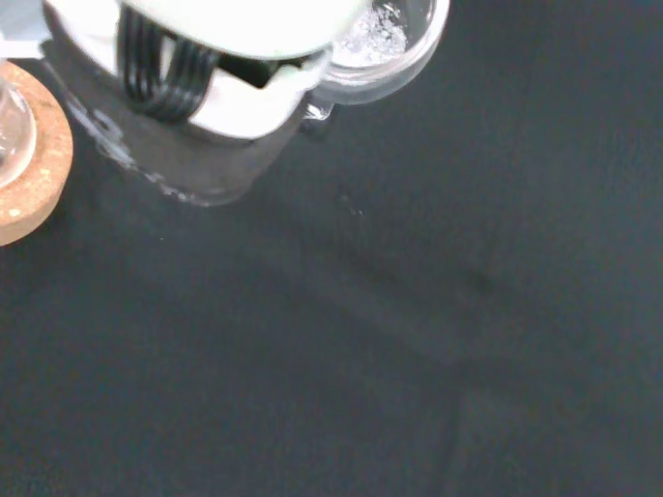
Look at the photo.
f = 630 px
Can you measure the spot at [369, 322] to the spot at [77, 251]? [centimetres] 15.7 centimetres
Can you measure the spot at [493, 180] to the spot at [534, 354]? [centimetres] 12.2 centimetres
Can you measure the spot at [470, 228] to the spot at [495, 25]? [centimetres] 18.5 centimetres
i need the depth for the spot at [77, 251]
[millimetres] 289 millimetres
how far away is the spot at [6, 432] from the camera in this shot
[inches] 10.0 inches
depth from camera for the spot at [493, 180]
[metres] 0.445 metres
